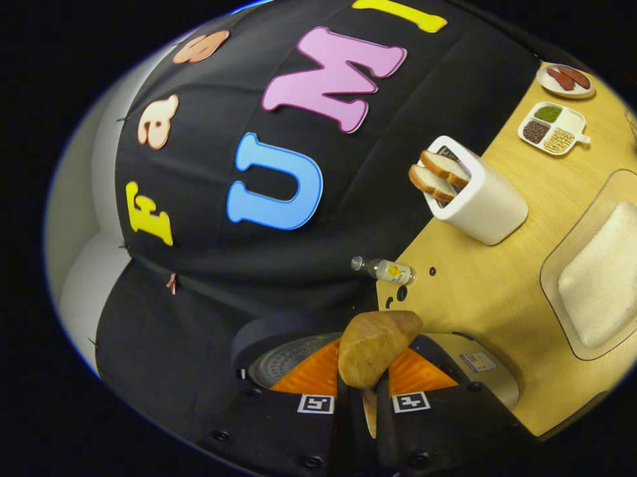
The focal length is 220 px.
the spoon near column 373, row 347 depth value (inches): 3.3
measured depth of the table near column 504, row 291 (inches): 10.9
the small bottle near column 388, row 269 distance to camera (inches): 22.5
